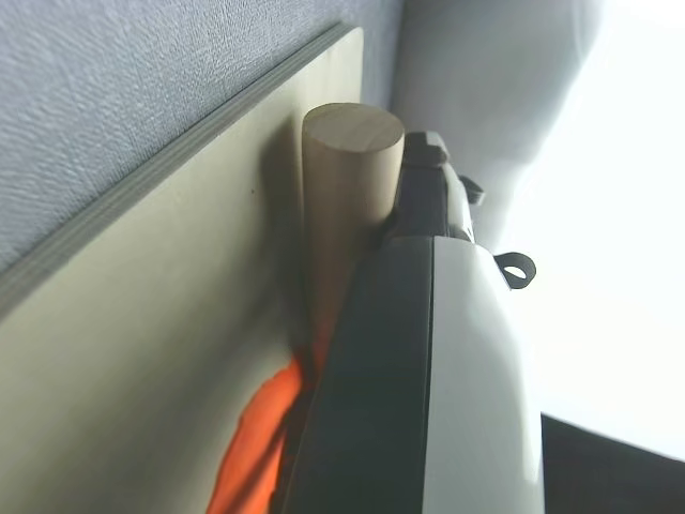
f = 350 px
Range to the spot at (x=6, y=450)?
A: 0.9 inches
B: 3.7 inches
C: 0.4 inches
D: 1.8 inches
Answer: D
